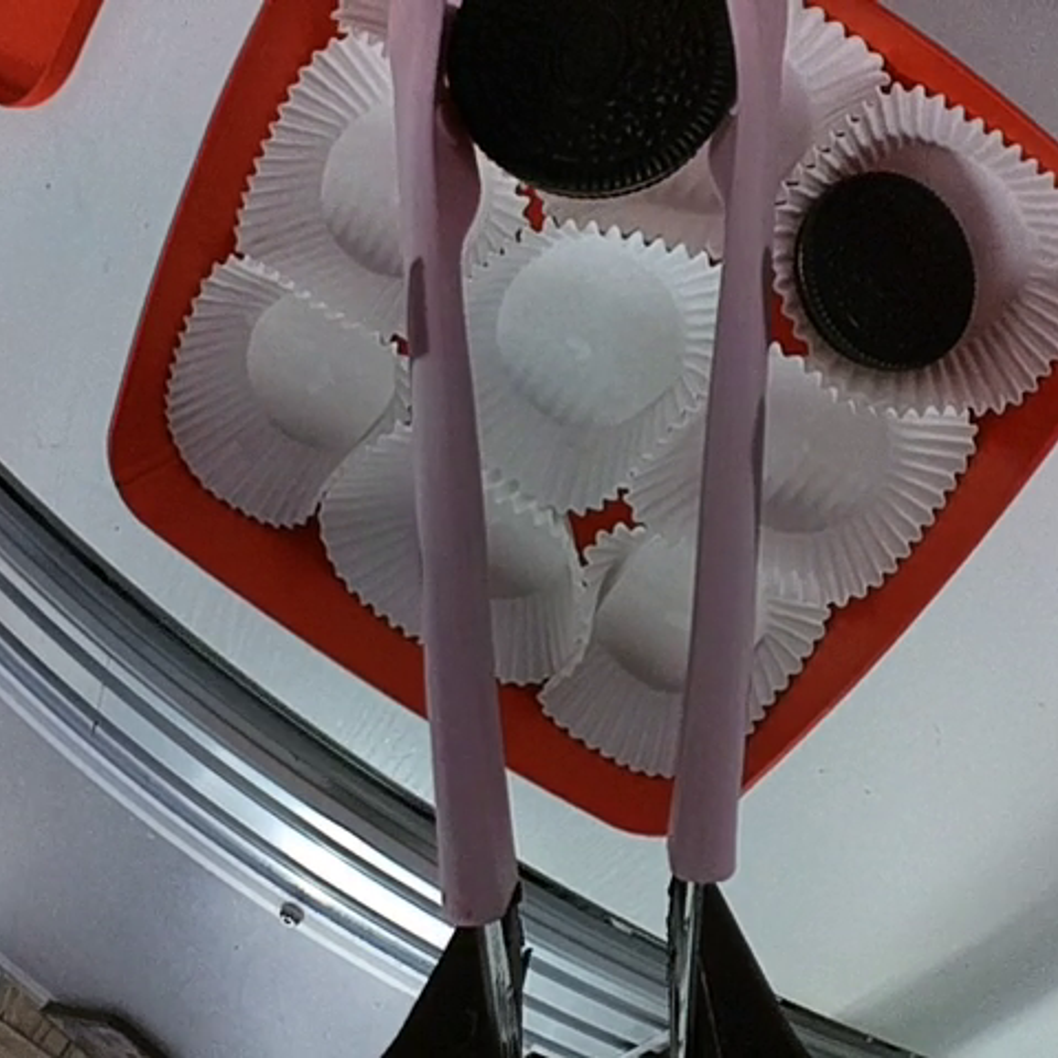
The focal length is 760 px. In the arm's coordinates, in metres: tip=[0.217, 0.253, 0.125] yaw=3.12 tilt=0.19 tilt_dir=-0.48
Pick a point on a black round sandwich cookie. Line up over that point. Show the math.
Black round sandwich cookie: pixel (591, 89)
Spot straight below the gripper: (666, 557)
Error right in the picture ≈ -0.007 m
Error up in the picture ≈ 0.107 m
Picture right, in the arm's axes = (cos(yaw), sin(yaw)) = (cos(3.12), sin(3.12)) = (-1.000, 0.022)
Picture up, in the arm's axes = (-sin(yaw), cos(yaw)) = (-0.022, -1.000)
Move = error right * picture right + error up * picture up = -0.007 * (-1.000, 0.022) + 0.107 * (-0.022, -1.000) = (0.005, -0.107) m
Target = tip + move = (0.217, 0.253) + (0.005, -0.107) = (0.222, 0.146) m
Distance to move = sqrt(0.005^2 + (-0.107)^2) = 0.107 m
Lined up before the move (within 0.02 m)? 0.107 >= 0.02, so no
